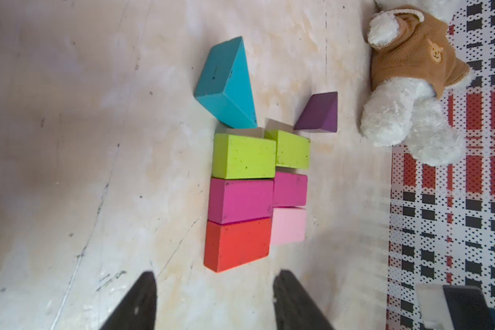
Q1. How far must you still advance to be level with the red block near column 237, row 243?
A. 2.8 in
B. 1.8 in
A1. A.

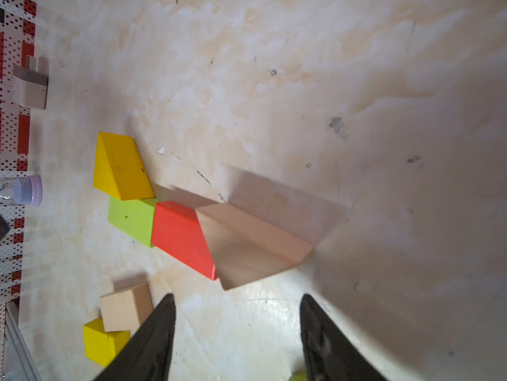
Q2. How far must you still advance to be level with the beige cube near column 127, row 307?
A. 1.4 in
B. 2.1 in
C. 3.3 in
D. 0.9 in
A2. B.

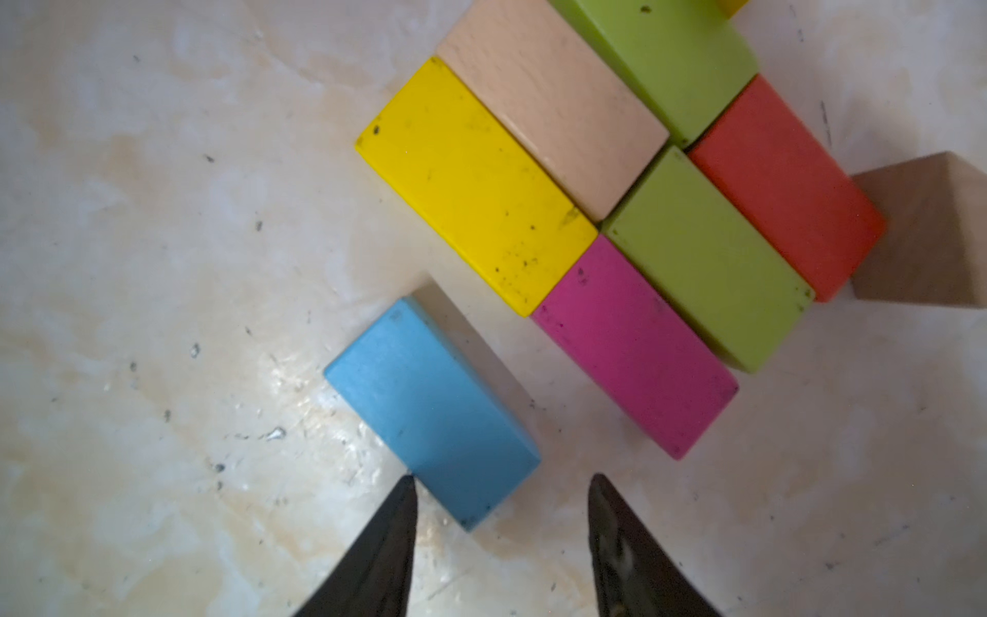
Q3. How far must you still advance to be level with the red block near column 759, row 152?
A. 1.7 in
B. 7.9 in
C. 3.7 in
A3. A.

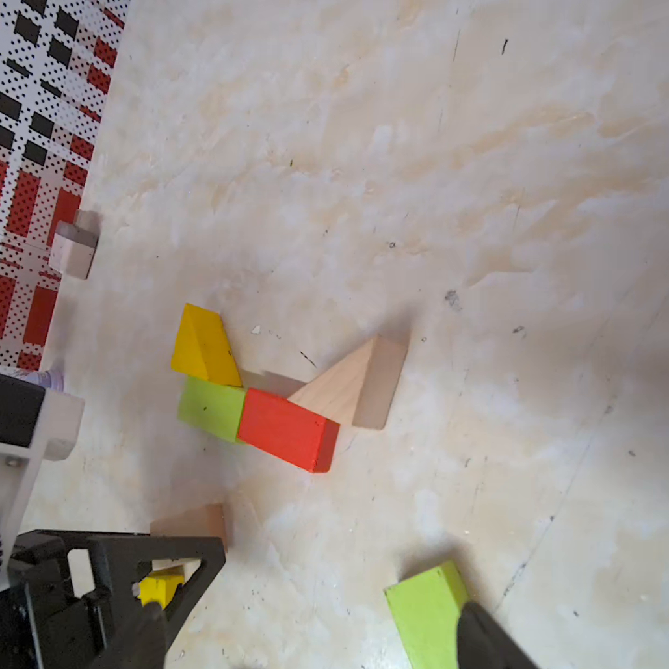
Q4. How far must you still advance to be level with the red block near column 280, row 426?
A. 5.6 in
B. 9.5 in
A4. A.

